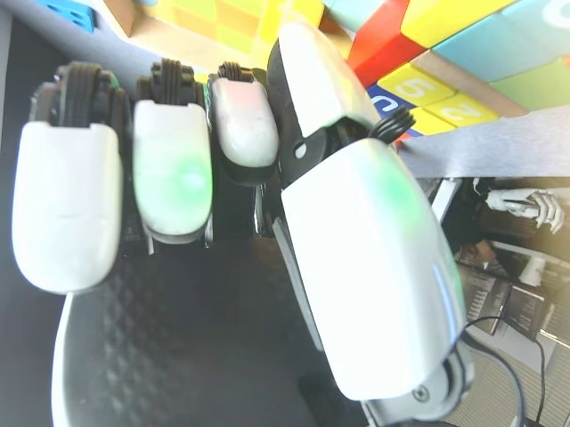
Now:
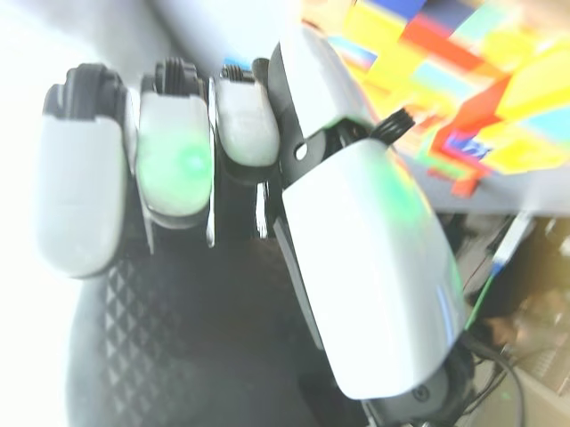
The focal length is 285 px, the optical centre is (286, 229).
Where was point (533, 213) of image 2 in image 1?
[458, 175]
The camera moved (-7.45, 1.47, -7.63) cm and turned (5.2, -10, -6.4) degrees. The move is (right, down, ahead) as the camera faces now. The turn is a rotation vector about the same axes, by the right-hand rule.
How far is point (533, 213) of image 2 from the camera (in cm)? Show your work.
Same point in image 1: (458, 175)
Lens distortion: too large to triangulate
Depth by eye: about 47.1 cm
